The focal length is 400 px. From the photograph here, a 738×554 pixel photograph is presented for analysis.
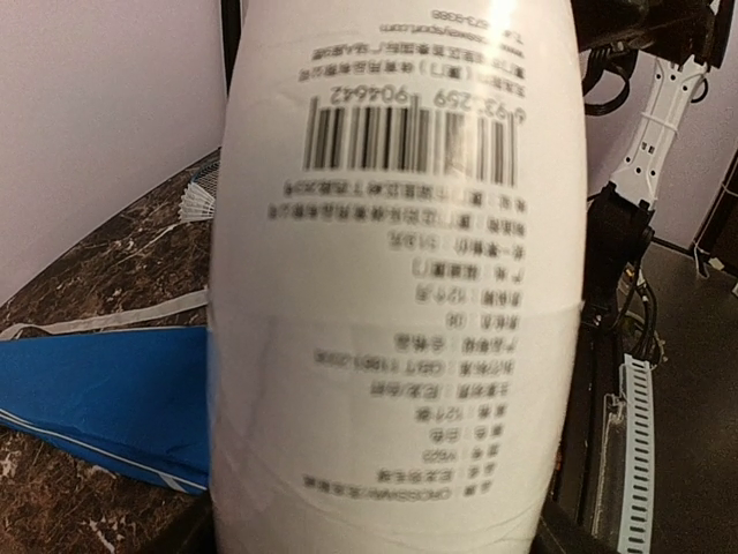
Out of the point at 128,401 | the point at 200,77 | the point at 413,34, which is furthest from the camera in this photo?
the point at 200,77

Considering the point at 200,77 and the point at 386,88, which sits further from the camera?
the point at 200,77

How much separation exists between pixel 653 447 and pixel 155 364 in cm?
51.4

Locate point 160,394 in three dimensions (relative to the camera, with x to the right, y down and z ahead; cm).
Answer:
(-18.1, 10.5, 32.0)

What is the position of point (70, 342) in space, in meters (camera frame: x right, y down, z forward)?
(-0.315, 0.070, 0.350)

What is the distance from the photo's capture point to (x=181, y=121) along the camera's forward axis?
708 mm

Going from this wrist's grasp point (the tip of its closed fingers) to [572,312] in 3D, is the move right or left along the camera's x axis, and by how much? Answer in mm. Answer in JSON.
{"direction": "right", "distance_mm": 32}

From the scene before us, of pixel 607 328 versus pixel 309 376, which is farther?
pixel 607 328

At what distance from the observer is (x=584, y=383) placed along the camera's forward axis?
0.376 m

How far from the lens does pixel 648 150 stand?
0.355 m

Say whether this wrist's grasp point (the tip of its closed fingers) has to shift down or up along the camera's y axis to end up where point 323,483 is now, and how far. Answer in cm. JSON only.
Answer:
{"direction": "up", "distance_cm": 2.6}

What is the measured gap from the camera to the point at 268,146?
0.053m

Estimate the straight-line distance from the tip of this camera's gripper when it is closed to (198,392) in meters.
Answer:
0.288

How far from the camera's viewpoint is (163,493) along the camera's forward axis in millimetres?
75

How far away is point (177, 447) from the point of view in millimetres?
286

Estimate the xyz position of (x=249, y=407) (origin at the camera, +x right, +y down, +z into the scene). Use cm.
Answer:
(-1.6, 1.9, 5.3)

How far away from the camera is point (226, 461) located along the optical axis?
0.057 meters

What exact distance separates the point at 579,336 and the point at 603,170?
368 mm

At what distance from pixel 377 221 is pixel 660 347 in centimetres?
54.0

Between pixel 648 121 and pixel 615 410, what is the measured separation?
0.326 meters

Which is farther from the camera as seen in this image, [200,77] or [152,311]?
[200,77]

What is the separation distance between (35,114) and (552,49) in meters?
0.658

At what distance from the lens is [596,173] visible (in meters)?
0.620

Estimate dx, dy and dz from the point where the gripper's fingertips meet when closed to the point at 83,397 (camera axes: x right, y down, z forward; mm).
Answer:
(-257, 56, 201)

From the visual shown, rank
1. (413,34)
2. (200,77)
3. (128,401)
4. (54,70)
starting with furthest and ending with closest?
(200,77) > (54,70) > (128,401) > (413,34)

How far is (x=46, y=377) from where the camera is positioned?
303mm

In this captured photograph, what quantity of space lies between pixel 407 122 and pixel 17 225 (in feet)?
2.162
